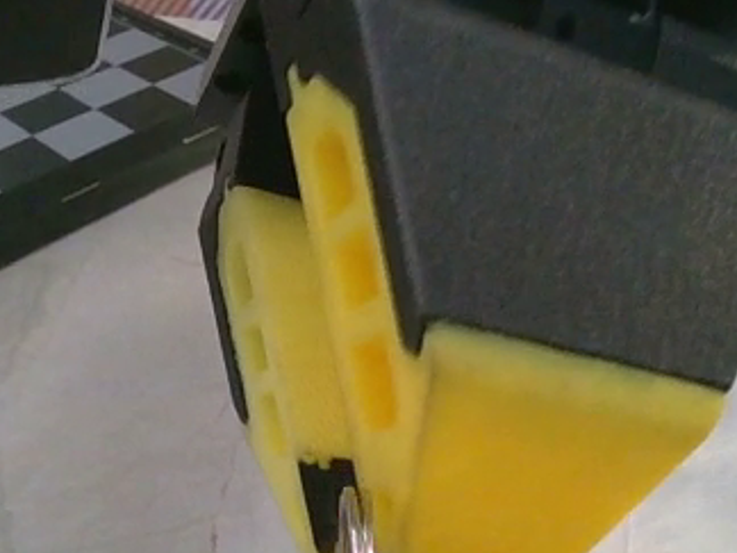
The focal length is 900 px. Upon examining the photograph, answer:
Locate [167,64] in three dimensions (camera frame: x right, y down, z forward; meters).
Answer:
(-0.123, -0.128, 0.551)

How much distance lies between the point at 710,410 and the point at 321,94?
0.171 ft

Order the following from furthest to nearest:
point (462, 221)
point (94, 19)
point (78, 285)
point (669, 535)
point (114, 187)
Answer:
point (114, 187), point (78, 285), point (669, 535), point (94, 19), point (462, 221)

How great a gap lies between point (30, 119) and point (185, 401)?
0.715ft

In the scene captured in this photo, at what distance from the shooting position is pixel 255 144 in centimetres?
13.7

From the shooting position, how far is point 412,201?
82 mm

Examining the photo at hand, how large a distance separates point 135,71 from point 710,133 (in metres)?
0.496

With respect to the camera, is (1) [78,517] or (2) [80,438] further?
(2) [80,438]

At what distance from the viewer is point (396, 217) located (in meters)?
0.082

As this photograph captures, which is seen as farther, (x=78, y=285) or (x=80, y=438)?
(x=78, y=285)

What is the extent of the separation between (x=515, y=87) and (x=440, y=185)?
14 mm

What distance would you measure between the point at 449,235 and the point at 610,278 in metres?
0.018

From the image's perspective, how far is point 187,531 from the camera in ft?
1.072

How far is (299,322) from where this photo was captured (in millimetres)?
130

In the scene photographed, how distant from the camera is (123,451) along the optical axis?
359 millimetres

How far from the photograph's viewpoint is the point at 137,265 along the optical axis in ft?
1.503

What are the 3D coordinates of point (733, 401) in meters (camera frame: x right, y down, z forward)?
(0.151, 0.052, 0.368)

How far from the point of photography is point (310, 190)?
0.103 m

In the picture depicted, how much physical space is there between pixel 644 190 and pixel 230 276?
7.3cm

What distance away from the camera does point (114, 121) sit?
1.632 ft

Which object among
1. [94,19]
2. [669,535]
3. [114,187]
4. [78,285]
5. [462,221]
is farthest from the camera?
[114,187]

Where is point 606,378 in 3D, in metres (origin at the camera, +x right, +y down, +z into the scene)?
(0.023, 0.010, 0.086)

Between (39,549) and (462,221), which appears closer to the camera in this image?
(462,221)
